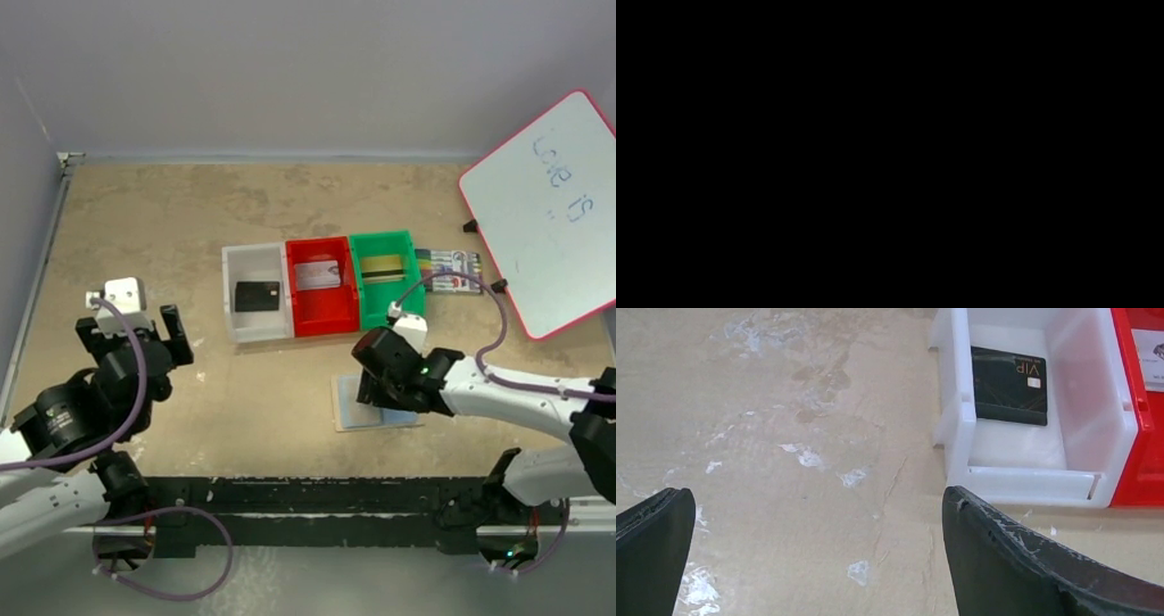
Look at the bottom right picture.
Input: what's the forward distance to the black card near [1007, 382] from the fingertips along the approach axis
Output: 21.6 centimetres in the pointing direction.
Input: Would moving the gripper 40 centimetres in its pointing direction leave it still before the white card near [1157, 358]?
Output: nope
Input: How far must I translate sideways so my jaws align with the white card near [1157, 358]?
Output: Roughly 28.5 centimetres right.
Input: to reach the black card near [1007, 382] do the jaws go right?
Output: yep
